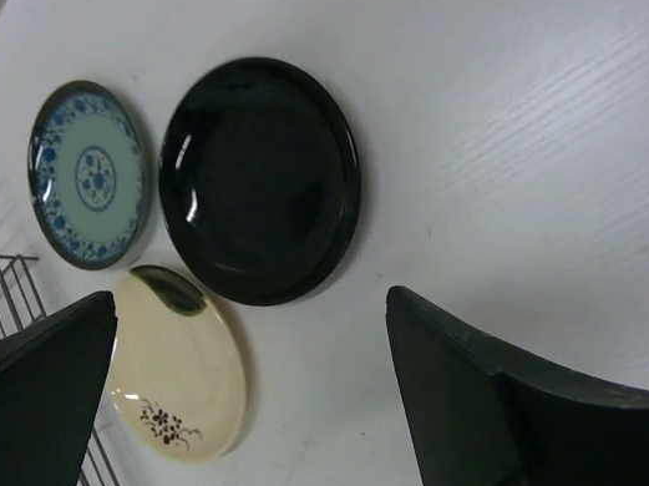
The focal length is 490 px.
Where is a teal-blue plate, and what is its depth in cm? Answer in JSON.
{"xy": [89, 175], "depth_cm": 41.1}
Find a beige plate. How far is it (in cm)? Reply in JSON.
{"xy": [175, 378], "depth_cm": 38.3}
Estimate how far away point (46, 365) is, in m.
0.102
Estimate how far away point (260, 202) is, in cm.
31.2
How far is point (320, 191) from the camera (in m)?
0.284
